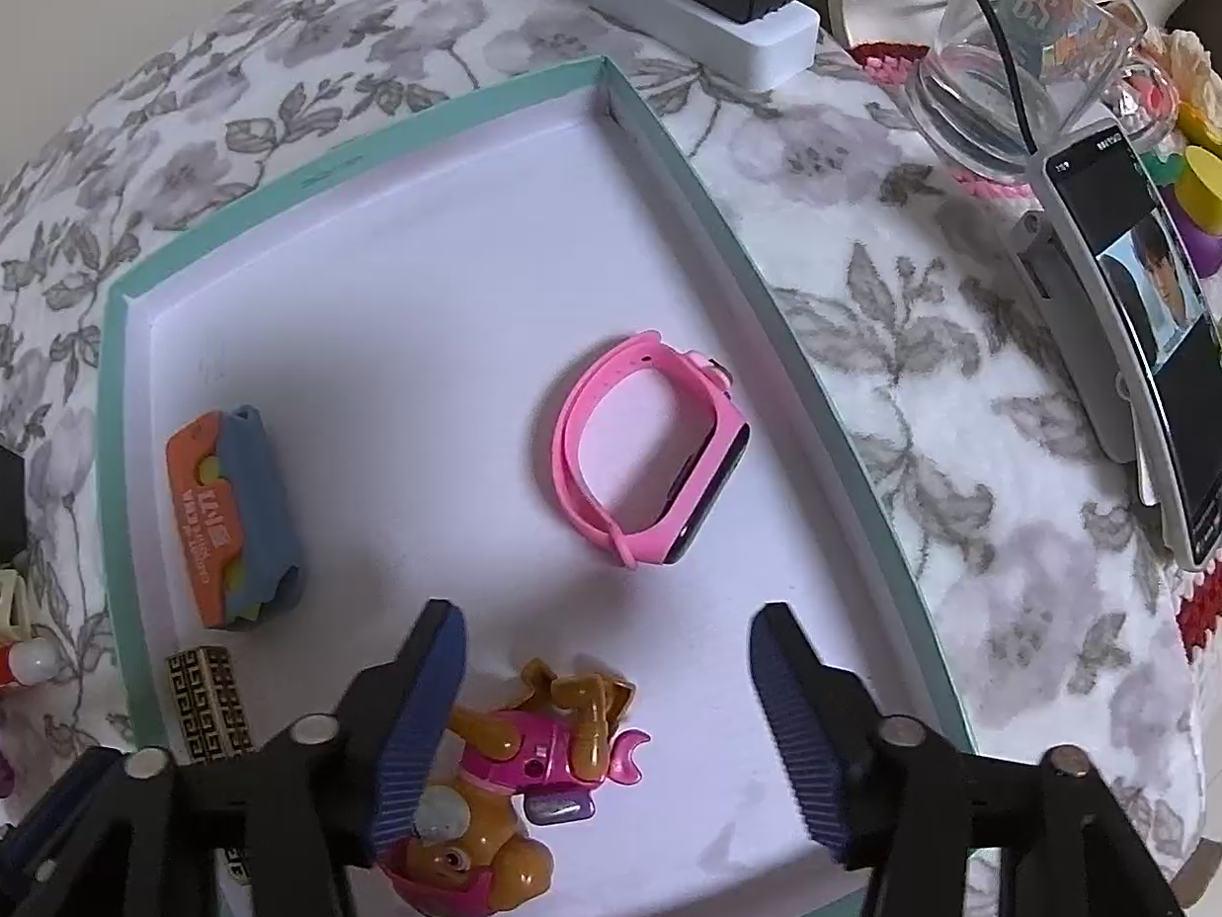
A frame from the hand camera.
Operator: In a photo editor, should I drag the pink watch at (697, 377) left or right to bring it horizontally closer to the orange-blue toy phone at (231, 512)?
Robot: left
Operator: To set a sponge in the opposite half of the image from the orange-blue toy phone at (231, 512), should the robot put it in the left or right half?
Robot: right
